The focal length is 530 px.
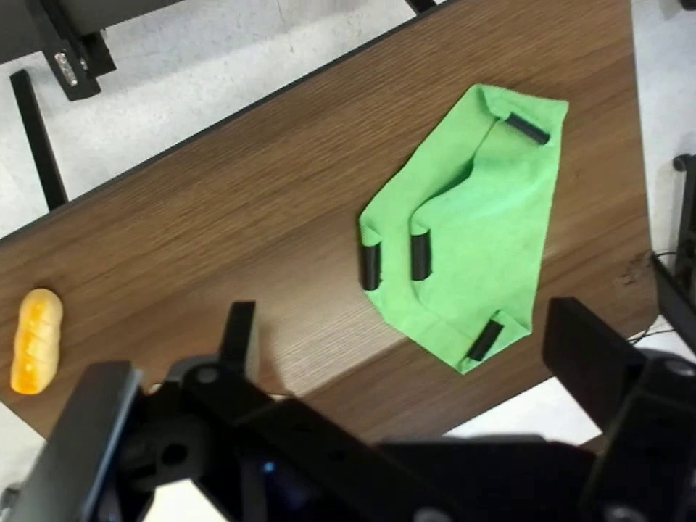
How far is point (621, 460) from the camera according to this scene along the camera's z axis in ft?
0.275

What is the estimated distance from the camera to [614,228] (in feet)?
1.790

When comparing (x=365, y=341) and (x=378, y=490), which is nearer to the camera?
(x=378, y=490)

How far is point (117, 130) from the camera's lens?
3.164 ft

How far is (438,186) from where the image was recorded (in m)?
0.462

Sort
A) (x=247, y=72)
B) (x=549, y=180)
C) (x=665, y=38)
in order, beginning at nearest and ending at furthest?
(x=549, y=180)
(x=247, y=72)
(x=665, y=38)

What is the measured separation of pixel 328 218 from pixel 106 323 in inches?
8.13

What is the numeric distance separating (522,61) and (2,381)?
1.650ft

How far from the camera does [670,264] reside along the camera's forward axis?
1542 mm

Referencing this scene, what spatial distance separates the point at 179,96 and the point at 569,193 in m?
0.733

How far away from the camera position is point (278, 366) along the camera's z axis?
1.684 feet

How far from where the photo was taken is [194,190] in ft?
1.322

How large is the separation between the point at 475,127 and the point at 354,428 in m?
0.339

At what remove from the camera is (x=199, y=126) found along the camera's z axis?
100.0 cm

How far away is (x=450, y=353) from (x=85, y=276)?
358 mm

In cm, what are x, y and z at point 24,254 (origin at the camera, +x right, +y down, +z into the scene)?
(-24.5, -0.5, 38.8)

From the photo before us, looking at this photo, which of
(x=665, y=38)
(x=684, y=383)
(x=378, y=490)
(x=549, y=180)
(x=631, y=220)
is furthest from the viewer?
(x=665, y=38)

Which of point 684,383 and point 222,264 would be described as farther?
point 222,264

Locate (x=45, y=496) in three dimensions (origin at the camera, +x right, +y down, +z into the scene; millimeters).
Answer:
(-46, 36, 78)

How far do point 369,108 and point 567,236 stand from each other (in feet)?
0.823

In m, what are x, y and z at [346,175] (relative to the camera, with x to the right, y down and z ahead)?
(-0.002, -0.070, 0.434)

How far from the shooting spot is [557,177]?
1.631 feet

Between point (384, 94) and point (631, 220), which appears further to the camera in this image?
point (631, 220)
